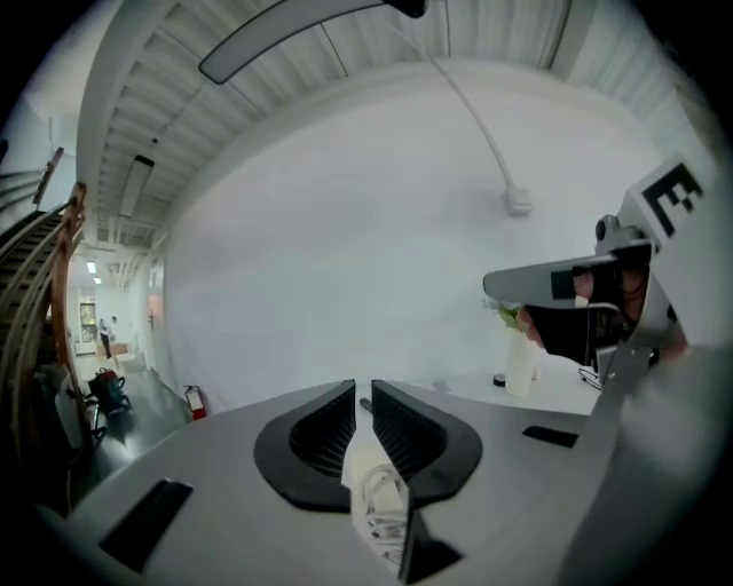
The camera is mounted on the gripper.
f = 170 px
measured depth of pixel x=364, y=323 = 611 mm
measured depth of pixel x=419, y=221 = 557 mm
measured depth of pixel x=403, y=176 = 573 mm
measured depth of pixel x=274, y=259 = 746 mm
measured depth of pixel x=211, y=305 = 924 mm
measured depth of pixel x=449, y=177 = 522 mm
